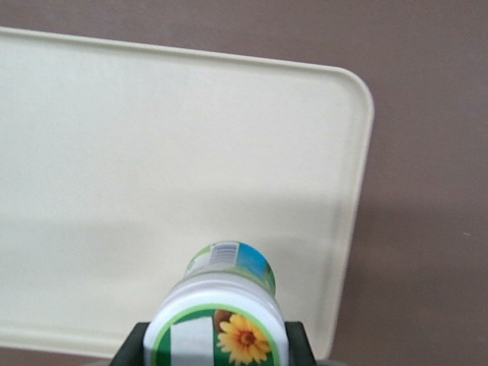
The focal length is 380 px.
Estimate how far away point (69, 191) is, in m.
0.318
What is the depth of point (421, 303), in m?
0.344
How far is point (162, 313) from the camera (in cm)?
13.1
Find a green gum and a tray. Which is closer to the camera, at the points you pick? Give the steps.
Green gum: pixel (216, 351), depth ~ 13.0 cm
Tray: pixel (73, 185), depth ~ 31.7 cm
Comparison: 13.0 < 31.7
Closer to the camera: green gum
